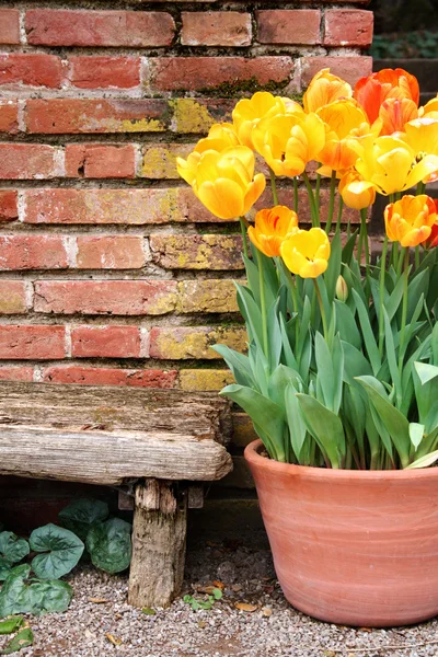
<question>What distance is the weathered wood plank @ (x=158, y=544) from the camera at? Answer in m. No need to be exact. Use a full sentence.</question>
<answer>The weathered wood plank @ (x=158, y=544) has a depth from the camera of 1.4 metres.</answer>
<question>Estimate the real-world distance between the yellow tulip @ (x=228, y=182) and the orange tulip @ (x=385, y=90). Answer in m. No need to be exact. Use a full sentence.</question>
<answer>The orange tulip @ (x=385, y=90) lies at a distance from the yellow tulip @ (x=228, y=182) of about 0.2 metres.</answer>
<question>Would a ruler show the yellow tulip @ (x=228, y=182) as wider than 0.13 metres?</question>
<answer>No.</answer>
